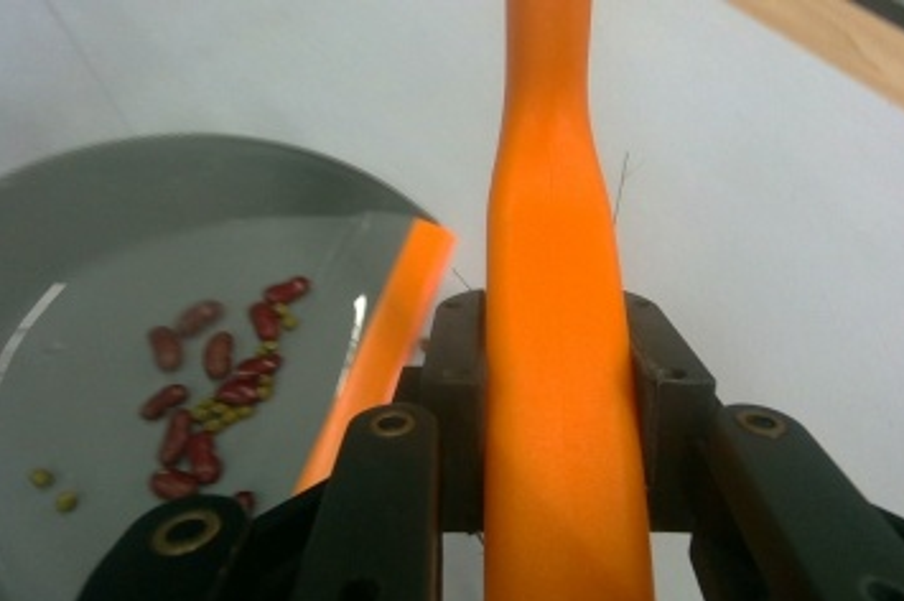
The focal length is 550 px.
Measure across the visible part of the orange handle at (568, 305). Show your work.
Actual size ≈ 2.2 cm
Endpoints: (488, 308), (623, 303)
Size in the image = √((623 - 488)² + (308 - 303)²) = 135 px
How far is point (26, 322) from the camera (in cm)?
19.2
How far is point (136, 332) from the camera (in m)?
0.191
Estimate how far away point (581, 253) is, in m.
0.095
